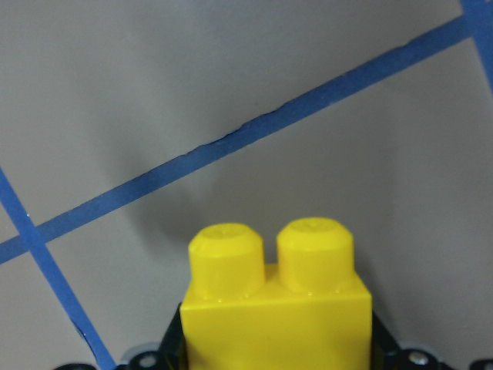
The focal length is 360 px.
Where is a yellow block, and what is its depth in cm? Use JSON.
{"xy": [275, 316], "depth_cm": 11.8}
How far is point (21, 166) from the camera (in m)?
0.180
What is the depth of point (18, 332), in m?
0.199
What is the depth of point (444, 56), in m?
0.158
